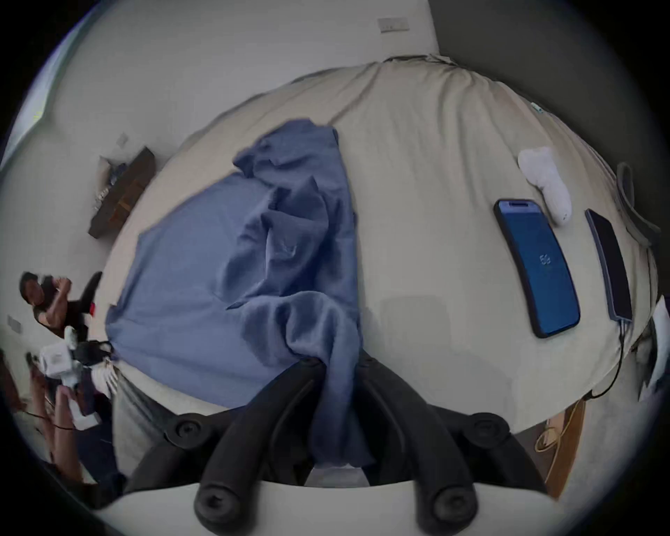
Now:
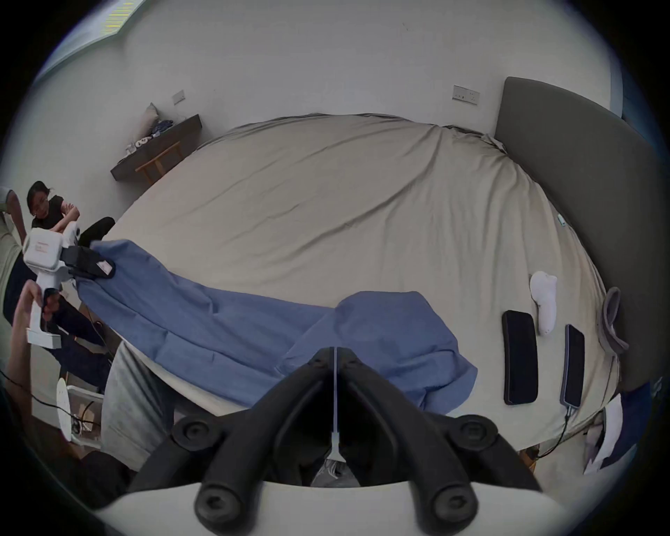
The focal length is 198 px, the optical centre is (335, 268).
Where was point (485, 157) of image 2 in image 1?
[431, 71]
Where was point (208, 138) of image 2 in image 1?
[163, 161]
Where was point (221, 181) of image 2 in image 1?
[171, 192]
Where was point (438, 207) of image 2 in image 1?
[377, 121]
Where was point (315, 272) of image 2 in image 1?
hidden
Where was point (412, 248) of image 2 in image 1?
[346, 167]
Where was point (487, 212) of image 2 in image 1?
[440, 110]
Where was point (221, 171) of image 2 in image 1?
[172, 184]
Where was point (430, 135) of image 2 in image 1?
[367, 71]
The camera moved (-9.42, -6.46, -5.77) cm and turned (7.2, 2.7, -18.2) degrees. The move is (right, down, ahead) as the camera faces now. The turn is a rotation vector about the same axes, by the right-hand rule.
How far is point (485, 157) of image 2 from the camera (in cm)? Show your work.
Match in image 1: (431, 71)
Lens distortion: too large to triangulate
Depth by eye ≈ 62.3 cm
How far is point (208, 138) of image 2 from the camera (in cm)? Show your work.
Match in image 1: (163, 161)
Lens distortion: too large to triangulate
Depth by eye ≈ 128.1 cm
